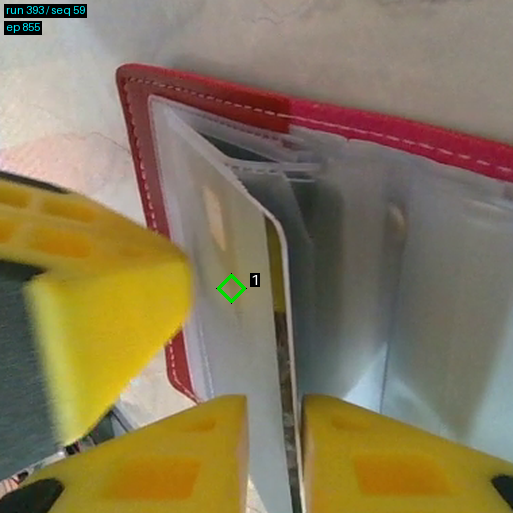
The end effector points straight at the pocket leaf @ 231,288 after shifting 0.8 centimeters to the left and 1.5 centimeters up.
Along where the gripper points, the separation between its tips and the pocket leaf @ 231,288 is 1.9 centimeters.
